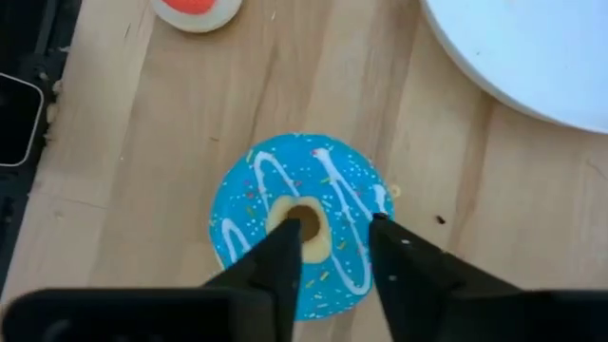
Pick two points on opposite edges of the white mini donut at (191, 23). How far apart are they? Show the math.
Physical span ≈ 3.7 cm
Opposite edges: (160, 16), (233, 16)
Apparent span = 233 − 160 = 73 px
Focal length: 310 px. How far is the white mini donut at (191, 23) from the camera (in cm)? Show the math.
Depth = focal length × physical span ÷ apparent span = 310 × 3.7 ÷ 73 = 15.7 cm
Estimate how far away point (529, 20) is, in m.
0.144
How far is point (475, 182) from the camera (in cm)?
15.2
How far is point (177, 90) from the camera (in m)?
0.165
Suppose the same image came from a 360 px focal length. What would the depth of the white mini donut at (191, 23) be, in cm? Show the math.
Depth = focal length × physical span ÷ apparent span = 360 × 3.7 ÷ 73 = 18.2 cm
